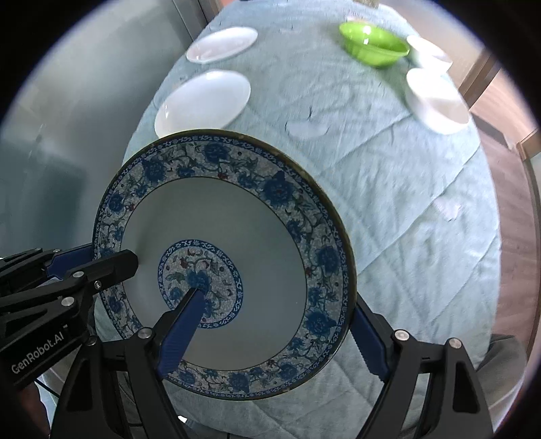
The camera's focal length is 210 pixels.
The photo places the spot at pixel x=212, y=239 at a depth of 117 mm.
The camera is separated from the spot at pixel x=354, y=394 by 173 mm.
Of the two, the spot at pixel x=221, y=104 and the spot at pixel x=260, y=248, the one nearest the camera is the spot at pixel x=260, y=248.
Relative to the camera, the spot at pixel x=228, y=320 sits at a depth of 120 mm.
Relative to the camera, the spot at pixel x=212, y=102 sits at a depth of 260 mm.
A string stretched from the spot at pixel x=260, y=248 to the spot at pixel x=212, y=102 would measure 265 mm.
